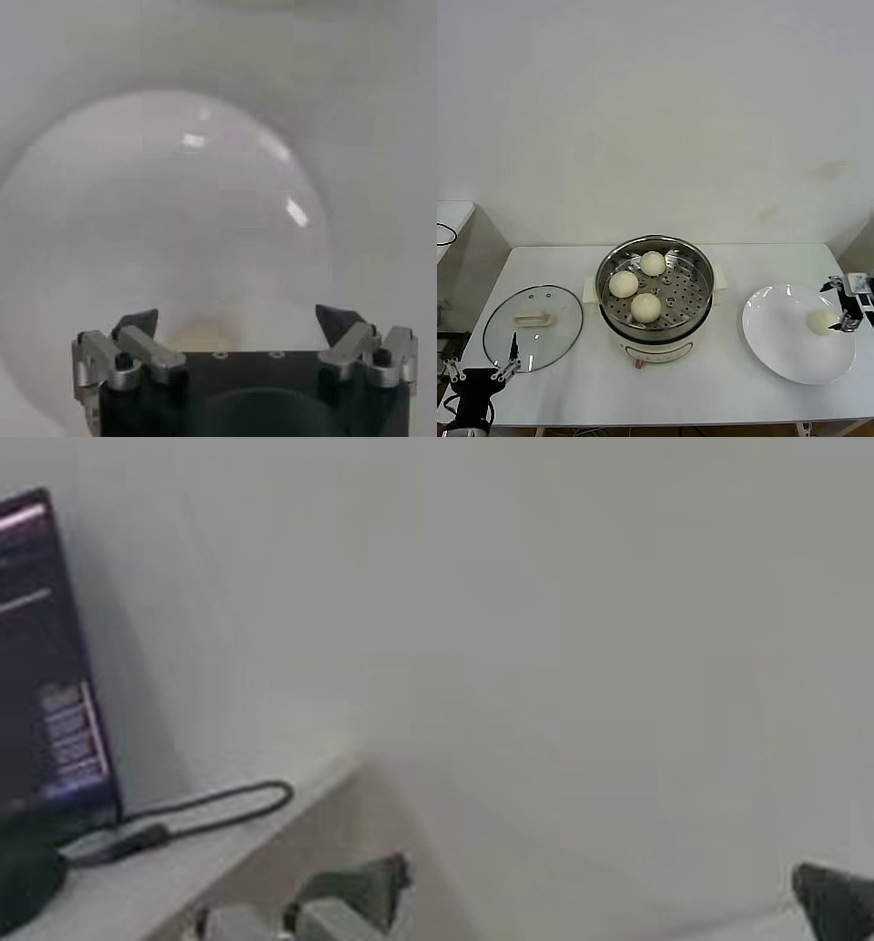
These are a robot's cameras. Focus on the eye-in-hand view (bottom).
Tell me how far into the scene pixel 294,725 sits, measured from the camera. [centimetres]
approx. 76.8 centimetres
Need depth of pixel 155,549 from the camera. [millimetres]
approx. 775 millimetres
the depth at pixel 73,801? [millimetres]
approx. 777 millimetres
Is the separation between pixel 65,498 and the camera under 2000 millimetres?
yep
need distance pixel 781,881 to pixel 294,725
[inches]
approx. 14.8 inches
